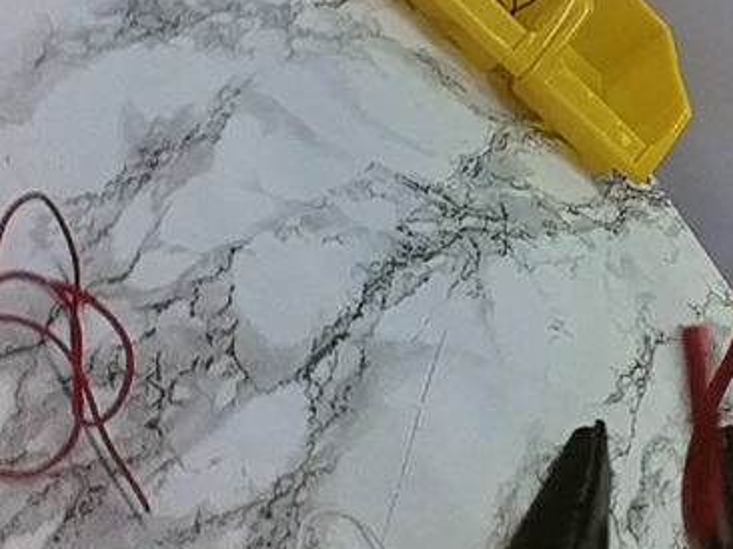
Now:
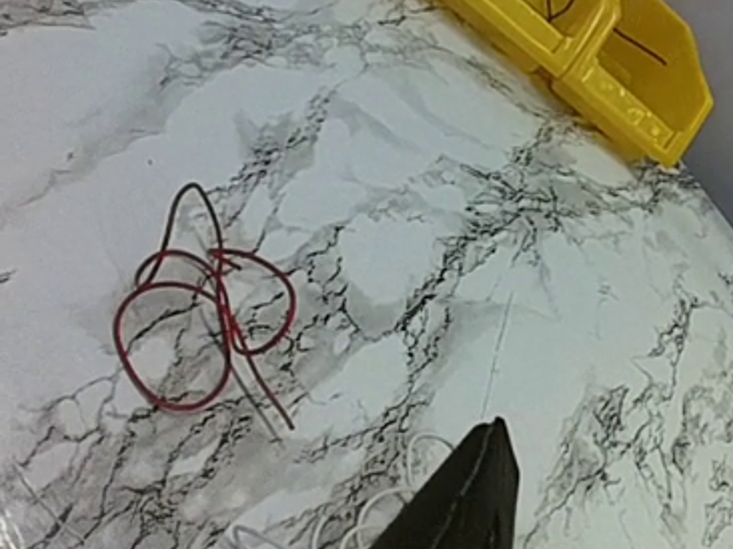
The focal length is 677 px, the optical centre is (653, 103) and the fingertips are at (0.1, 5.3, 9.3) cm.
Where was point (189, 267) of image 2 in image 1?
[40, 294]
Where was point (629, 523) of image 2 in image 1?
out of view
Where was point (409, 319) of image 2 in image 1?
[314, 364]
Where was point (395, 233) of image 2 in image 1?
[305, 256]
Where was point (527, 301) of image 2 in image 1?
[463, 340]
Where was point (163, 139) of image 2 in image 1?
[28, 130]
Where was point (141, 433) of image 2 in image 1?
out of view
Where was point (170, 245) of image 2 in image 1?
[19, 265]
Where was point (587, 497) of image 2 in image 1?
out of view
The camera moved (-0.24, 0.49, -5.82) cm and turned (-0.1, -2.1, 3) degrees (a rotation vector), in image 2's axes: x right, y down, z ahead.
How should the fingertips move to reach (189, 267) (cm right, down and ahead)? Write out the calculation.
In image 1: (40, 294)
Lens distortion: too large to triangulate
Estimated depth ≈ 20.0 cm
Right of the camera ≈ -16.8 cm
Down from the camera ≈ 5.9 cm
From the fingertips = (right, down, depth) - fingertips = (-16.8, 5.9, 20.0) - (0.1, 5.3, 9.3) = (-16.9, 0.6, 10.7) cm
Between the fingers? no
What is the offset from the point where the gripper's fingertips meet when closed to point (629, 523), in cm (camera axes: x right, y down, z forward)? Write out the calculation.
In image 1: out of view, so can't triangulate
Estimated depth ≈ 28.5 cm
Right of the camera ≈ -1.1 cm
Down from the camera ≈ 20.4 cm
From the fingertips = (right, down, depth) - fingertips = (-1.1, 20.4, 28.5) - (0.1, 5.3, 9.3) = (-1.2, 15.1, 19.2) cm
Between the fingers? no
